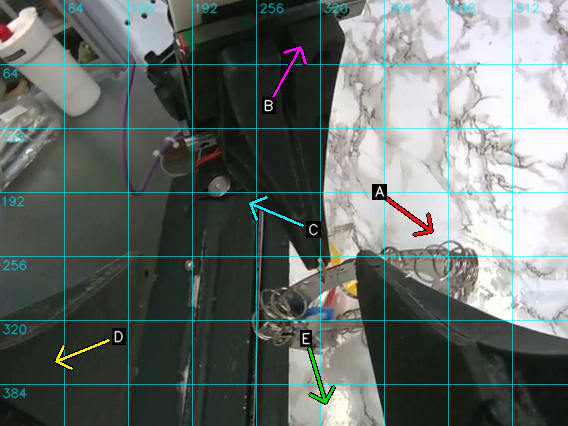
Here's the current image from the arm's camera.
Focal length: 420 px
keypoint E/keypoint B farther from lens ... keypoint E
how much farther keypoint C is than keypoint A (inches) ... 3.7
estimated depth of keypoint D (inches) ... 3.2
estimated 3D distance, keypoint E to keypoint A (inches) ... 6.8
